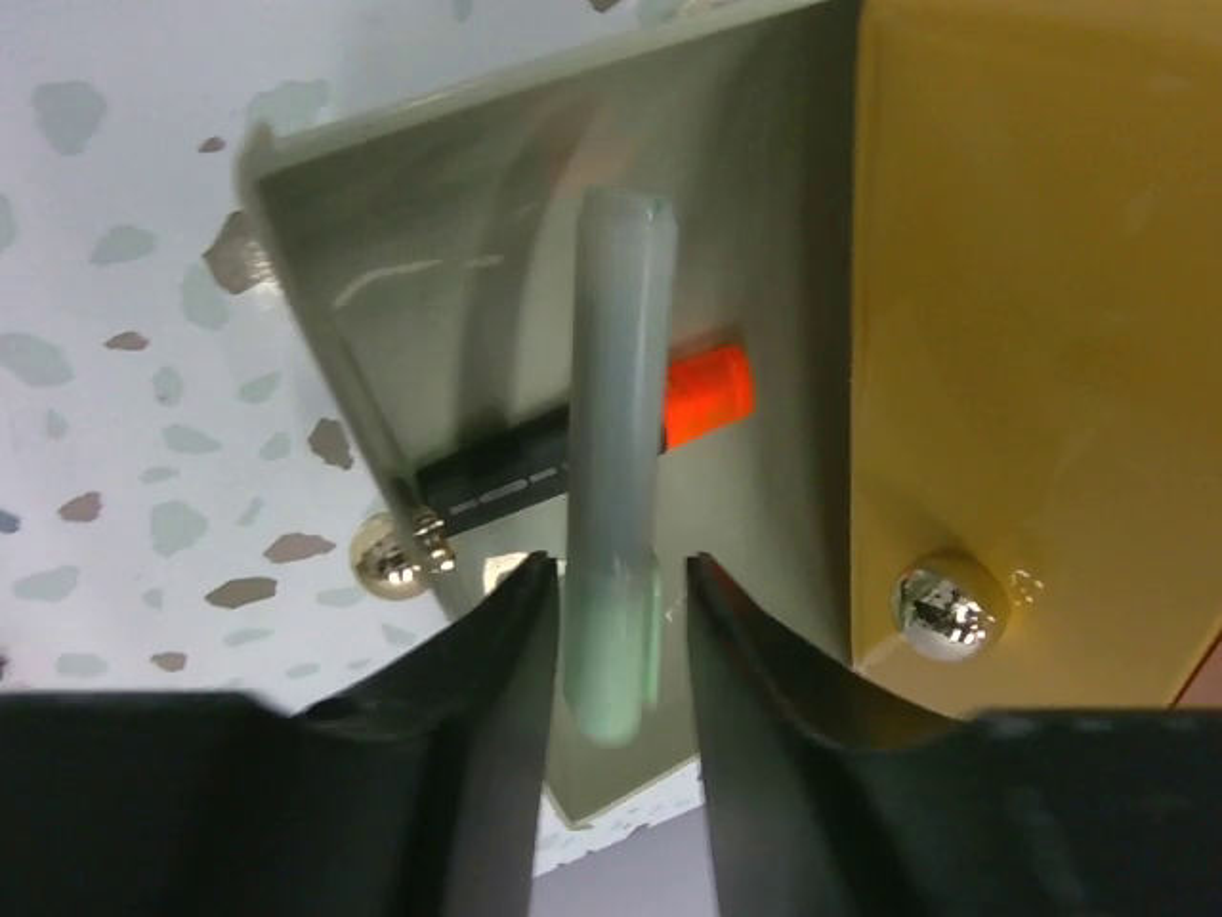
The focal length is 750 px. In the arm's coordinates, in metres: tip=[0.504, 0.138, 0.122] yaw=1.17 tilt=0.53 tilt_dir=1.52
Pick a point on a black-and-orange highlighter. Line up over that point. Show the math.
Black-and-orange highlighter: at (493, 474)
Going straight down, the gripper lands at: (463, 349)
Gap right in the picture ≈ -0.005 m, ignoring height (the point only appears right of the landing spot because of the viewpoint)
Gap up in the picture ≈ -0.023 m
Picture right, in the arm's axes = (cos(yaw), sin(yaw)) = (cos(1.17), sin(1.17)) = (0.390, 0.921)
Picture up, in the arm's axes = (-sin(yaw), cos(yaw)) = (-0.921, 0.390)
Move = gap right · picture right + gap up · picture up = -0.005 · (0.390, 0.921) + (-0.023) · (-0.921, 0.390) = (0.019, -0.014) m
New position = tip + move = (0.504, 0.138) + (0.019, -0.014) = (0.523, 0.124) m
Length of the move = √(0.019² + (-0.014)²) = 0.024 m
Lined up before moving (within 0.02 m)? 0.024 ≥ 0.02, so no
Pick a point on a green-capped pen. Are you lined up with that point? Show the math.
Green-capped pen: at (623, 383)
Going straight down, the gripper lands at: (463, 349)
Gap right in the picture ≈ 0.000 m
Gap up in the picture ≈ 0.044 m, ignoring height (the point only appears below the landing spot because of the viewpoint)
Picture right, in the arm's axes = (cos(yaw), sin(yaw)) = (cos(1.17), sin(1.17)) = (0.390, 0.921)
Picture up, in the arm's axes = (-sin(yaw), cos(yaw)) = (-0.921, 0.390)
Move = gap right · picture right + gap up · picture up = 0.000 · (0.390, 0.921) + 0.044 · (-0.921, 0.390) = (-0.041, 0.017) m
New position = tip + move = (0.504, 0.138) + (-0.041, 0.017) = (0.463, 0.155) m
Length of the move = √((-0.041)² + 0.017²) = 0.044 m
Lined up (within 0.02 m)? 0.044 ≥ 0.02, so no
